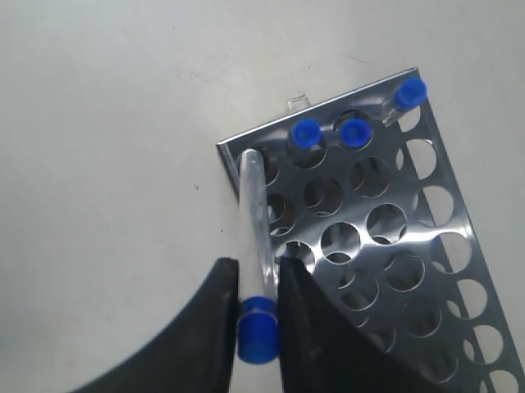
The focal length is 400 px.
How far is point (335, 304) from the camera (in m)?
0.207
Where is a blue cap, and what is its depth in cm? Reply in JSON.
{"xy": [411, 93], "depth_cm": 17.2}
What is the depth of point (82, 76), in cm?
27.2
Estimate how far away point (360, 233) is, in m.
0.207
